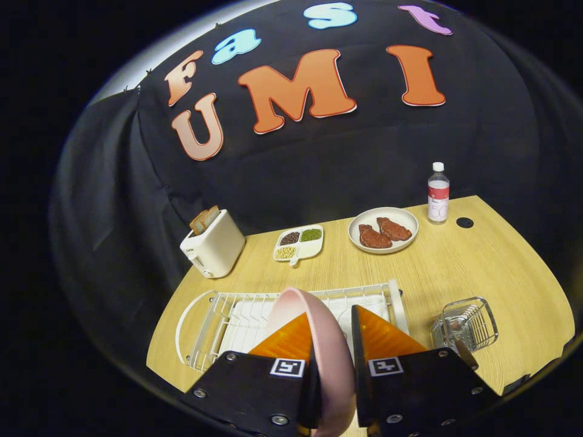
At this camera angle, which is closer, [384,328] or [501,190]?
[384,328]

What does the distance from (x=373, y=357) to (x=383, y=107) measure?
2.120 feet

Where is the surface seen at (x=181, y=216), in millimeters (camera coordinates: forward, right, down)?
(898, -566, -19)

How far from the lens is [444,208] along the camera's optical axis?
0.394 m

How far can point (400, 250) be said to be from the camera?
0.409 meters

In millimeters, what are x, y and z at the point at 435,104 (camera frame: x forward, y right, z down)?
(388, 404, -421)

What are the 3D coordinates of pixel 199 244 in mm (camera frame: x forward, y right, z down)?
(496, -254, 77)

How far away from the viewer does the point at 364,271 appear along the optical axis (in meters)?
0.403

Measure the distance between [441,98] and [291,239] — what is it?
70.4 cm

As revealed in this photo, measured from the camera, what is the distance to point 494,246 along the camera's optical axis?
0.276 m

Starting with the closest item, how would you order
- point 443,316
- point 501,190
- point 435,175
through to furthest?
point 443,316
point 435,175
point 501,190

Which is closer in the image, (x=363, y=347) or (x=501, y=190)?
(x=363, y=347)

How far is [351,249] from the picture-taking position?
0.482m

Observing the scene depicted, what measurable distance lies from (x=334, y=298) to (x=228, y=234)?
15.86 inches

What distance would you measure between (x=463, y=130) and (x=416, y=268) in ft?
1.780

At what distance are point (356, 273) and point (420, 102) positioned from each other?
1.966 ft

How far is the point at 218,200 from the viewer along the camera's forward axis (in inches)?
33.50

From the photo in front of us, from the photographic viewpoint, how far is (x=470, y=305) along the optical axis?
0.168 meters

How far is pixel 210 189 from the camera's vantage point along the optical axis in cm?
82.7

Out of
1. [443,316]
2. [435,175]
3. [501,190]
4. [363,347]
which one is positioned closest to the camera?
[363,347]

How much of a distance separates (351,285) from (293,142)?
51.9cm

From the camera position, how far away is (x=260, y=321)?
36.7 centimetres
